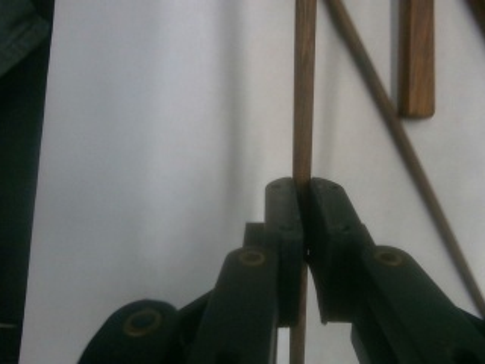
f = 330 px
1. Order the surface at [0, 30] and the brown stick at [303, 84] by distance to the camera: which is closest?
the brown stick at [303, 84]
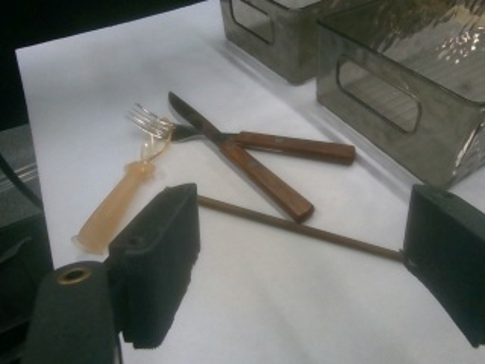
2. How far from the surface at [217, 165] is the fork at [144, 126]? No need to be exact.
approximately 4 inches
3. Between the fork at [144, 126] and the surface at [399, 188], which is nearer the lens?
the surface at [399, 188]
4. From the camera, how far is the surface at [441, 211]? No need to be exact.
approximately 3 inches
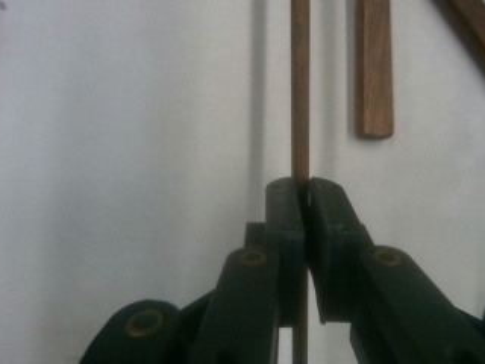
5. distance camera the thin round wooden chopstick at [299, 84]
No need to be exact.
approximately 4 inches
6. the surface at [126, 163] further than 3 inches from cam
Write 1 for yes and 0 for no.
1
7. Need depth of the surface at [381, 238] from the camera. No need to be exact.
approximately 6 inches
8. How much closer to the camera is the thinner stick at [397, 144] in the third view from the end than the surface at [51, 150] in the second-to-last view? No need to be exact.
6 inches
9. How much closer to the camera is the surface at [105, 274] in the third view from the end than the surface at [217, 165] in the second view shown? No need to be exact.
5 inches
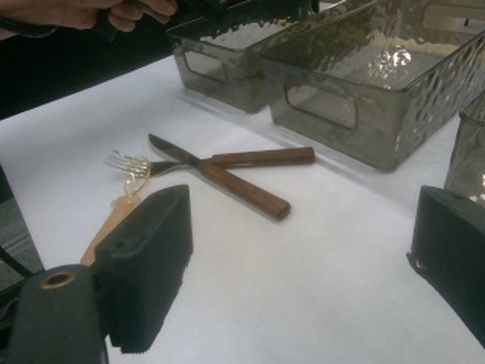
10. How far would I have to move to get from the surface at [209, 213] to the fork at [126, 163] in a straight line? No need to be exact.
approximately 5 inches
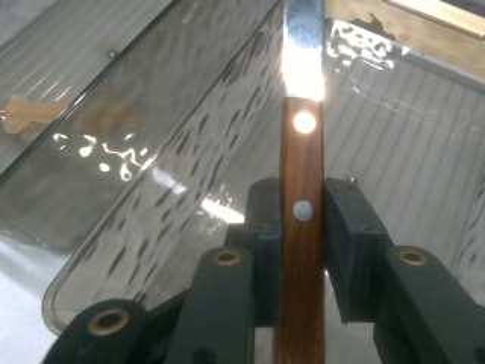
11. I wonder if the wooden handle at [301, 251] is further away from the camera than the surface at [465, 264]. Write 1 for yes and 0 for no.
0
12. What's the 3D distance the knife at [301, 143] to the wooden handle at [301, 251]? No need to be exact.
approximately 1 inch
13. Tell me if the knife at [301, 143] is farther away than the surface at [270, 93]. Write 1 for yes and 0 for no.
0
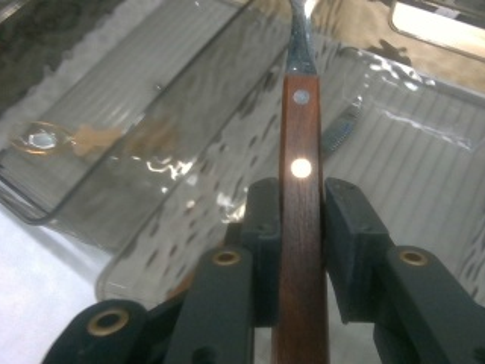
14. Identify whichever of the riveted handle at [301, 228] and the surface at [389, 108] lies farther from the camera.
the surface at [389, 108]
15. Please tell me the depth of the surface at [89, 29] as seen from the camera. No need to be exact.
approximately 12 inches
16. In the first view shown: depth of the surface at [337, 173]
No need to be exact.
approximately 6 inches
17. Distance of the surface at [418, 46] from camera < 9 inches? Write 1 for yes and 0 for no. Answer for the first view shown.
1
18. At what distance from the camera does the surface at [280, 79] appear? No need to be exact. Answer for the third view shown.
approximately 6 inches
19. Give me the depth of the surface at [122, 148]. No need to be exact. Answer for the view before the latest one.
approximately 7 inches
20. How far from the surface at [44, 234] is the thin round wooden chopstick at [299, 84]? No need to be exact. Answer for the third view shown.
approximately 5 inches
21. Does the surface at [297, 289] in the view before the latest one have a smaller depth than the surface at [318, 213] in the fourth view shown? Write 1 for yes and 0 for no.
1
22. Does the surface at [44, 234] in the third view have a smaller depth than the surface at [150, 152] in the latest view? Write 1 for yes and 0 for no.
1
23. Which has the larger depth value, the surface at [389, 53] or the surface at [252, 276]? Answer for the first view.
the surface at [389, 53]
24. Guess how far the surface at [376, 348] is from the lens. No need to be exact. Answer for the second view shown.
approximately 7 inches
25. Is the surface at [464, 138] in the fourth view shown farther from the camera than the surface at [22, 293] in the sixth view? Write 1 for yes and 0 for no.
0
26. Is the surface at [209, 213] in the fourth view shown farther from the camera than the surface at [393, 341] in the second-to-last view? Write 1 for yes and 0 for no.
1
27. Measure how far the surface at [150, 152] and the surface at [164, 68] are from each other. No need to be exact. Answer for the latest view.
approximately 5 inches
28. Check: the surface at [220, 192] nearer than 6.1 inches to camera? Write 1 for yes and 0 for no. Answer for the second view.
0
